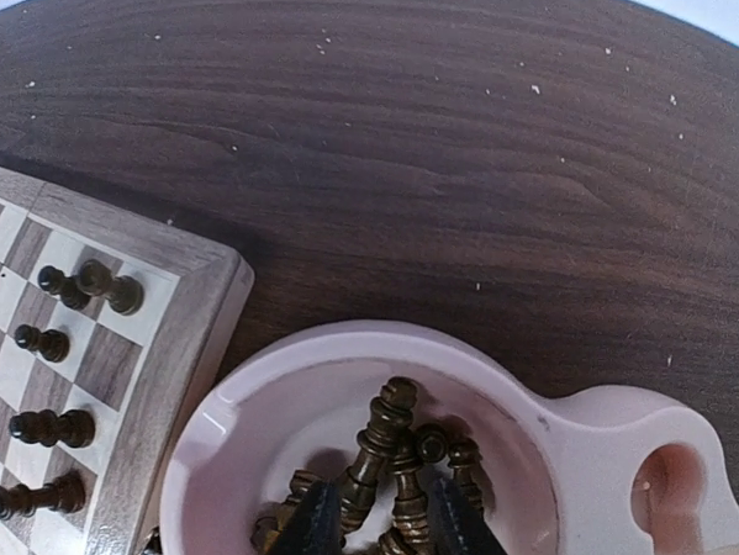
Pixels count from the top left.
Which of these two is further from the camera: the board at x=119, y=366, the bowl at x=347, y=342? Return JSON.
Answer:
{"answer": "board"}
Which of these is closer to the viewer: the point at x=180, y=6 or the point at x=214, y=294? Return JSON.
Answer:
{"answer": "point at x=214, y=294"}
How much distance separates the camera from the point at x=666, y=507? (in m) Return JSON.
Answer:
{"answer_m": 0.112}
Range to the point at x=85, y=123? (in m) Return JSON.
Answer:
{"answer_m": 0.236}
